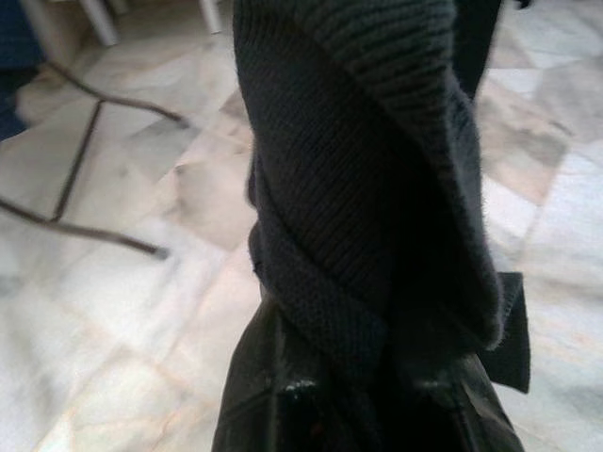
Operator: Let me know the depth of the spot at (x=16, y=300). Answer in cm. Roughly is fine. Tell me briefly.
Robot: About 84 cm from the camera.
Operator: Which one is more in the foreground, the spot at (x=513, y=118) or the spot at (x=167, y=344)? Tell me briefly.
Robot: The spot at (x=167, y=344) is nearer.
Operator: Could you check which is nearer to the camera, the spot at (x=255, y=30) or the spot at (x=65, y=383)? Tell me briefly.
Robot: The spot at (x=255, y=30) is closer.
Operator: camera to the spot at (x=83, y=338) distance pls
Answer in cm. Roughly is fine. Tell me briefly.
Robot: About 78 cm from the camera.
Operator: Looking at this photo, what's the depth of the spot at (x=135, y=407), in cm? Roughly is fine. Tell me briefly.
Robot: Depth: 71 cm.
